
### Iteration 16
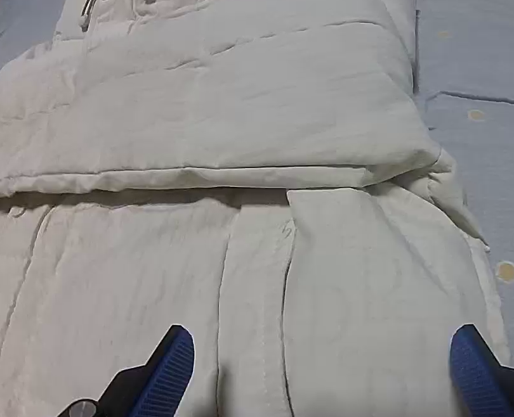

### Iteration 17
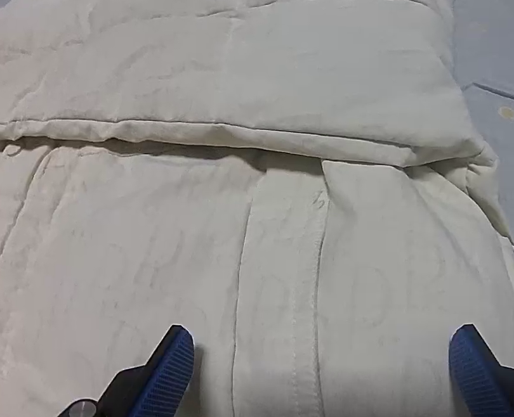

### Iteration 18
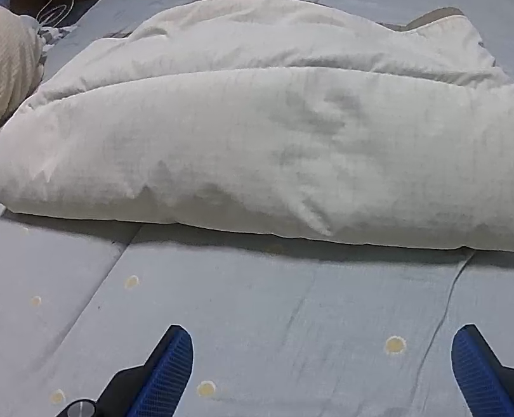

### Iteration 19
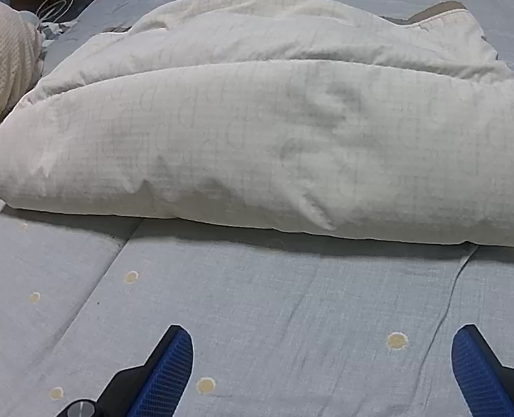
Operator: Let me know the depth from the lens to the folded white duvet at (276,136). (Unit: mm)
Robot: about 273 mm
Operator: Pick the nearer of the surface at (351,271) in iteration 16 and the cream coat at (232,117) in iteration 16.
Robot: the surface at (351,271) in iteration 16
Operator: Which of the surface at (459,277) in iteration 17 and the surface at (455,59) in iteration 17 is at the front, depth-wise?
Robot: the surface at (459,277) in iteration 17
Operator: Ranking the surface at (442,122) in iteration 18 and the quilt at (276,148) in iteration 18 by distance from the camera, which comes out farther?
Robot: the quilt at (276,148) in iteration 18
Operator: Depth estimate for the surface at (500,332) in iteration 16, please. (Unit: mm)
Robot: about 123 mm
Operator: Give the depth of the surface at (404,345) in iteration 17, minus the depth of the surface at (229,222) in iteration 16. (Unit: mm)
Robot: -73 mm
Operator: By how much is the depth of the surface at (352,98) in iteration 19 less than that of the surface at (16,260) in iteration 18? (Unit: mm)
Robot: 126 mm
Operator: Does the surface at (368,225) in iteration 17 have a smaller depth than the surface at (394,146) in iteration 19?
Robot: yes
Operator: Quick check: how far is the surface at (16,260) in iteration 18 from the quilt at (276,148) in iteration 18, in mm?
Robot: about 325 mm
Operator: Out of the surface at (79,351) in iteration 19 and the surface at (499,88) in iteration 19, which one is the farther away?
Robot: the surface at (79,351) in iteration 19
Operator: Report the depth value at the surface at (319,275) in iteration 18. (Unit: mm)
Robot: about 284 mm
